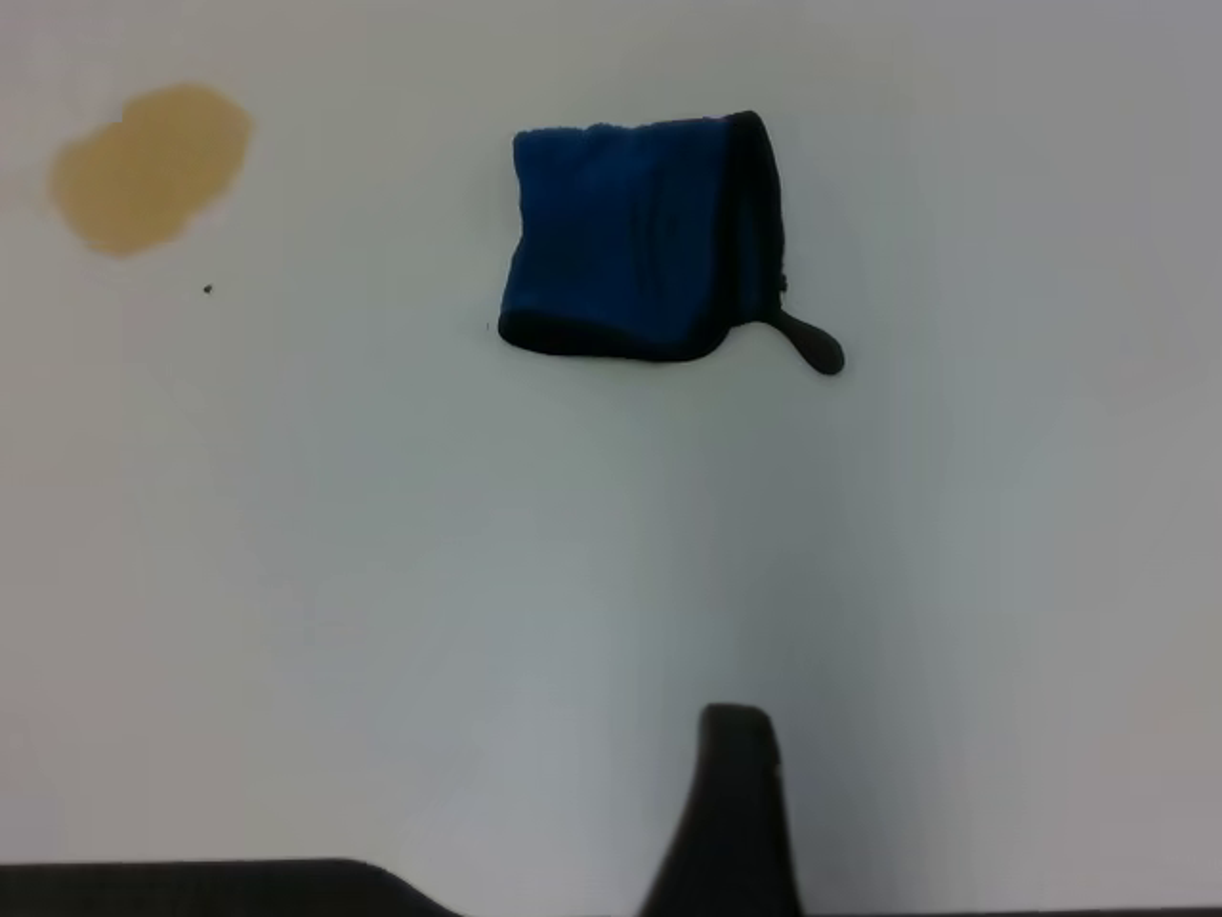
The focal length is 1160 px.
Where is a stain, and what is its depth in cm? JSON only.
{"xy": [128, 186], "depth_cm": 53.5}
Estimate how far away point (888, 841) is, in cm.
46.3
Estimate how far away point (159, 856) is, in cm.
46.7
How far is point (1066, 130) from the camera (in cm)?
53.6
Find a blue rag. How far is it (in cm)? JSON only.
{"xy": [652, 249], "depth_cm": 50.9}
